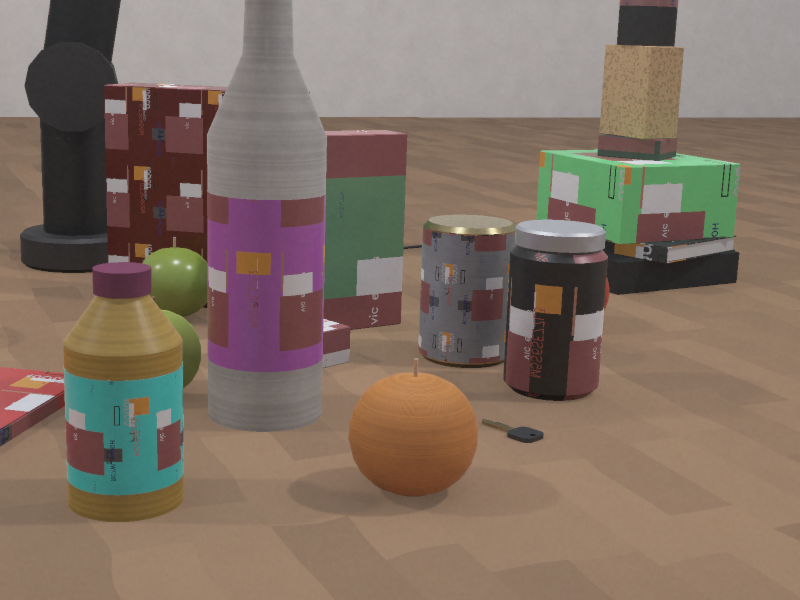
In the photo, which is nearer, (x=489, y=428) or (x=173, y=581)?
(x=173, y=581)

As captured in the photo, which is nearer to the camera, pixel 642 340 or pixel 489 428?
pixel 489 428

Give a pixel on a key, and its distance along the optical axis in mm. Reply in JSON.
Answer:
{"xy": [516, 432], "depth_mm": 765}

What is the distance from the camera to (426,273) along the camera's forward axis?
3.011 feet

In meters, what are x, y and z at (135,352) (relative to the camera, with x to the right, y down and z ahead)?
(-0.134, 0.027, 0.598)

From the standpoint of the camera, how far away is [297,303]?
29.42 inches

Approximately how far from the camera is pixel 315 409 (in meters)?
0.779

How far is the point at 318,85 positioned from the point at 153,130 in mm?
2334

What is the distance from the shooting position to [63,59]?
1.166 m

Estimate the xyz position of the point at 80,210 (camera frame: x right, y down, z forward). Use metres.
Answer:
(-0.329, -0.092, 1.217)

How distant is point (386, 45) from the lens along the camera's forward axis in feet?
11.157

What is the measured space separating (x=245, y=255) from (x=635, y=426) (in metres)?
0.285

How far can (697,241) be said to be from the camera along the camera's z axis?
1.224 m

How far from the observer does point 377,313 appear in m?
1.031

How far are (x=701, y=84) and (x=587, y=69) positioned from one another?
0.447m

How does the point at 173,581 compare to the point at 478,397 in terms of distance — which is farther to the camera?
the point at 478,397

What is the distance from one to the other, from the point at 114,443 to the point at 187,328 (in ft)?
0.695

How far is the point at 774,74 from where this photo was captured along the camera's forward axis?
399.5 centimetres
